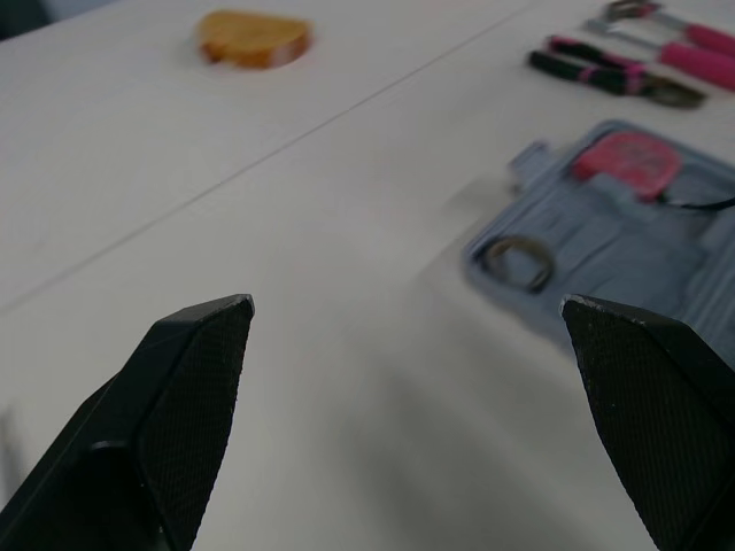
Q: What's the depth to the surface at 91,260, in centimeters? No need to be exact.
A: About 32 centimeters.
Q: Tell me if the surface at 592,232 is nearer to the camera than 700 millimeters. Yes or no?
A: Yes.
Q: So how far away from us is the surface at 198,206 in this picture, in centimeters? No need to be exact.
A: About 35 centimeters.
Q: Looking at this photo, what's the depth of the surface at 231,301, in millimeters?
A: About 93 millimeters.
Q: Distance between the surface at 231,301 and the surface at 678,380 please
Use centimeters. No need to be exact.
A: About 8 centimeters.
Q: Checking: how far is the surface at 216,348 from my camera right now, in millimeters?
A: About 79 millimeters.
